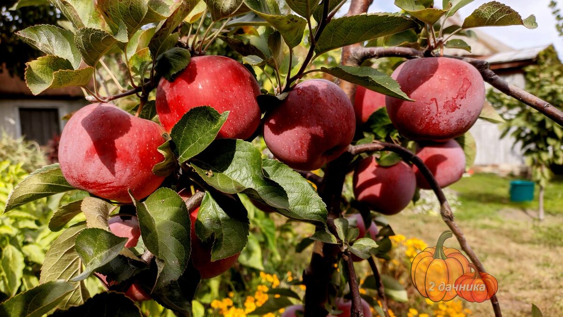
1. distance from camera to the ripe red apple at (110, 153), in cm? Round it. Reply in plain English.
About 34 cm.
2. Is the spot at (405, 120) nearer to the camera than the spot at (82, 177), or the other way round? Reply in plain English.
I'd say the spot at (82, 177).
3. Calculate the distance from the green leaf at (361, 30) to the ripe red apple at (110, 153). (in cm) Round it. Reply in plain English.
approx 22 cm
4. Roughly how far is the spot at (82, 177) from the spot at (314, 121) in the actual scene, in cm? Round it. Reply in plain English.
I get 19 cm.
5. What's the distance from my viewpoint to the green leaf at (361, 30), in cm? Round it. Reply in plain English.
It's about 35 cm away.
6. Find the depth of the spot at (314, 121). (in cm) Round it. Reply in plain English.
That's 39 cm.
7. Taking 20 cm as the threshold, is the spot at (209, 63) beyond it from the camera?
yep
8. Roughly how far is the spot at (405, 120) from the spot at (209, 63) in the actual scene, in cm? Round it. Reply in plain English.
roughly 21 cm
